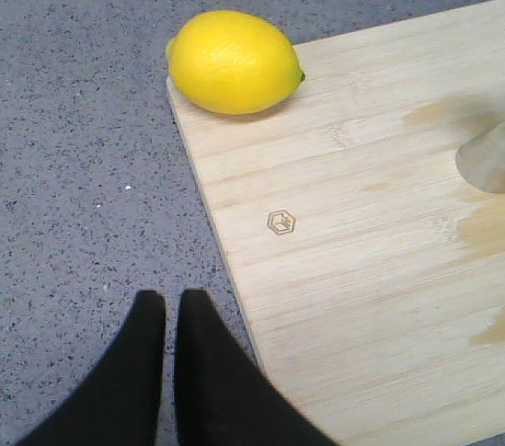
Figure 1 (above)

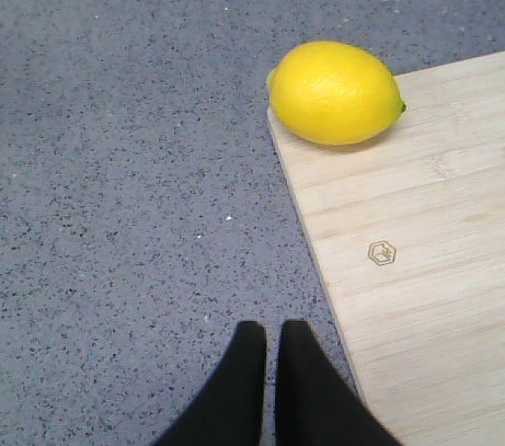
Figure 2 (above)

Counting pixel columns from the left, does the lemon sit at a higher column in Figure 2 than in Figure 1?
Yes

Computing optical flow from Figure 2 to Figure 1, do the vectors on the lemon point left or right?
Left

